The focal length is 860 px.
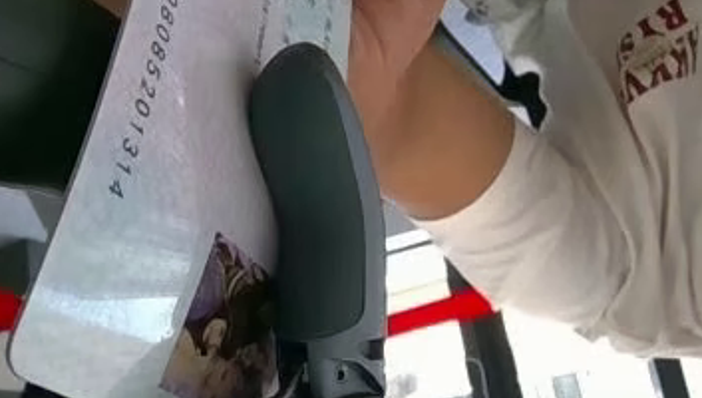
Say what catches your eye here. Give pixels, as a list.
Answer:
- ID card (172, 166)

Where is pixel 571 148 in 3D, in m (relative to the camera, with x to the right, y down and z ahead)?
(0.184, -0.041, 0.732)

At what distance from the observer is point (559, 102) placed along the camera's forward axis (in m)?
0.75

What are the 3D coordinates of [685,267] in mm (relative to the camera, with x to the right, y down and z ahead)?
(255, 54, 663)

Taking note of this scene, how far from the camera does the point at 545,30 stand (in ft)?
2.57

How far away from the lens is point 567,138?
73.6 centimetres

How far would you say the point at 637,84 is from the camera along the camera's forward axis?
0.69 m

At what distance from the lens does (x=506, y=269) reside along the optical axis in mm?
700

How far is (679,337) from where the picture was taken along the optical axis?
689 mm

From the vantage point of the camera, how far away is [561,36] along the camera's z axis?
0.77 metres

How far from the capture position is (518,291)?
0.71 meters
